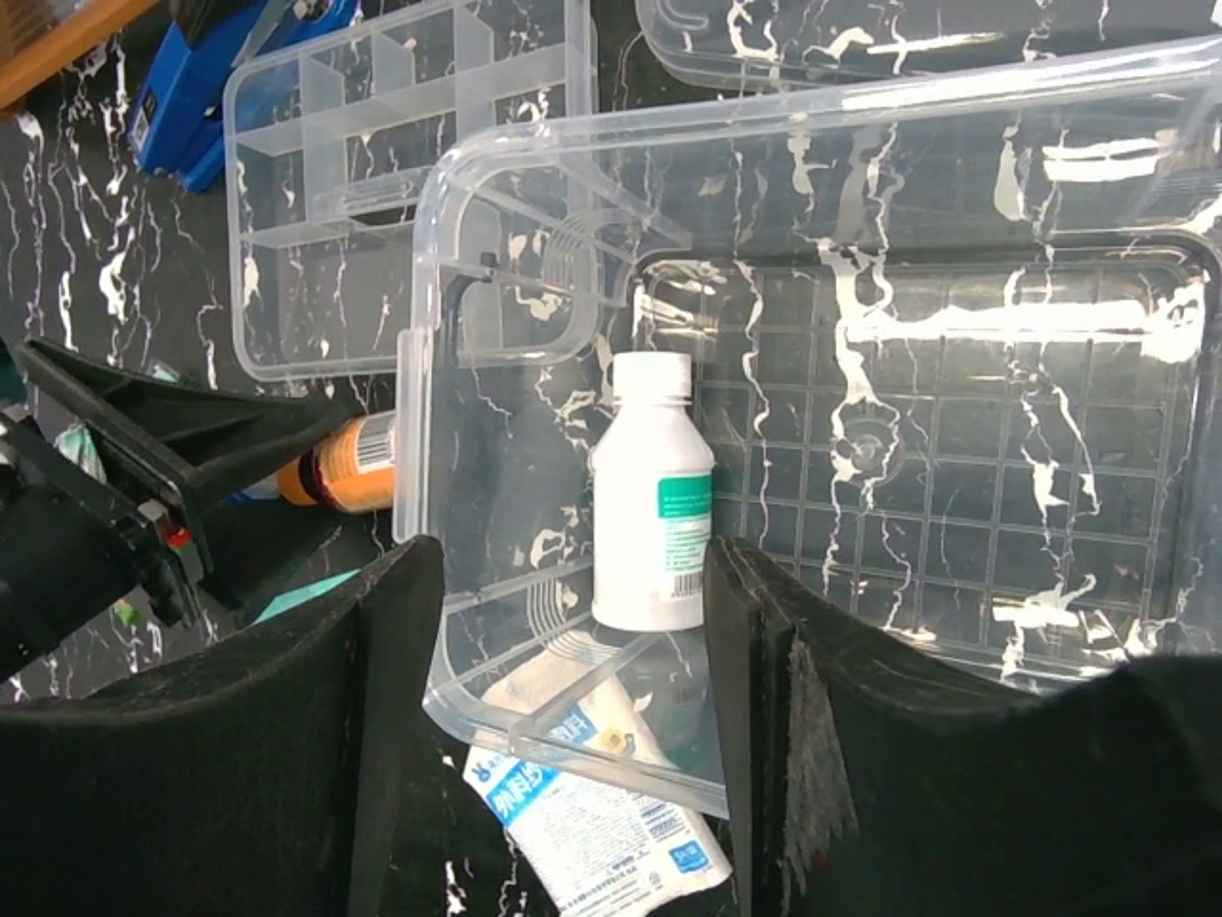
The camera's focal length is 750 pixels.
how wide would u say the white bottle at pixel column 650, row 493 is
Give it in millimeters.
Looks like 43 millimeters.
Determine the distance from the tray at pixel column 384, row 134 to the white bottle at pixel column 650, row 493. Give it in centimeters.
~23.1 centimeters
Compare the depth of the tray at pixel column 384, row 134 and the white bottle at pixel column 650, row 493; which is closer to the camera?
The white bottle is nearer.
